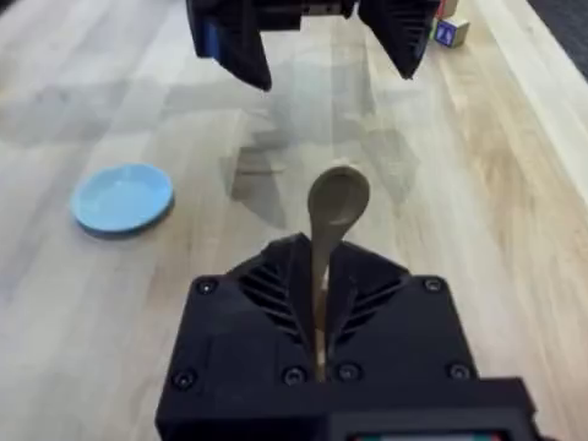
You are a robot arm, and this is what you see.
Input: How distant is the spot at pixel (450,222) from the spot at pixel (540,324) (cm)?
Output: 10.6
Input: Looking from the camera, how much further away is the spot at pixel (327,58) than the spot at pixel (450,222) (cm)?
Output: 18.8
Input: What's farther from the viewpoint: the spot at pixel (422,72) or the spot at pixel (446,217)?
Output: spot at pixel (422,72)
Input: between the spot at pixel (540,324) and the spot at pixel (114,69) which is further from camera
Output: spot at pixel (114,69)
Input: How far apart are the spot at pixel (446,217) and the spot at pixel (327,58) in real space, point to point (cm)?
Output: 28.9
Input: Given 40cm, is the spot at pixel (565,382) nearer the camera than that? Answer yes or no.
Output: Yes.
Input: Q: distance between the spot at pixel (565,382) and the spot at pixel (422,72) (cm)?
Output: 38.8
